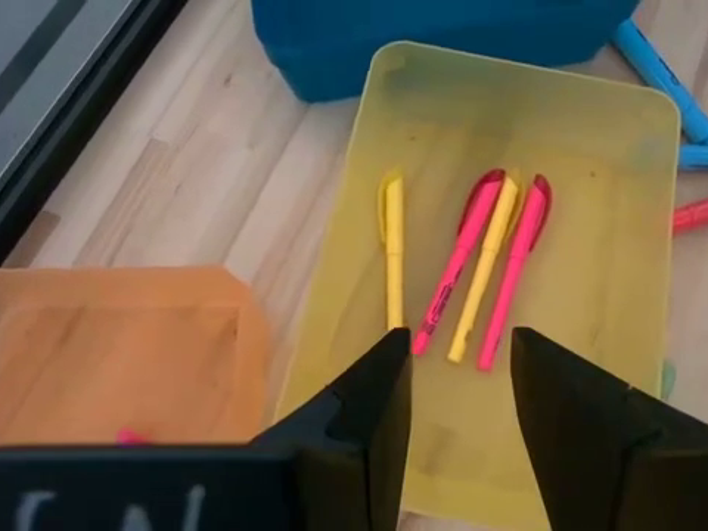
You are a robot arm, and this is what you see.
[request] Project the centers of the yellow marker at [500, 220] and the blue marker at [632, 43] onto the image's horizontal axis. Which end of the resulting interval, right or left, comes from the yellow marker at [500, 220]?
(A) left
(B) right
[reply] A
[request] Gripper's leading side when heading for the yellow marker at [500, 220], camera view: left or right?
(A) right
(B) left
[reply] A
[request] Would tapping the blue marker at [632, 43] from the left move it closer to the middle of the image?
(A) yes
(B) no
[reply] B
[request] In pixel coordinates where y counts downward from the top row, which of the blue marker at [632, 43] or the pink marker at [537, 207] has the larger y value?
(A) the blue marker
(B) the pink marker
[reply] B
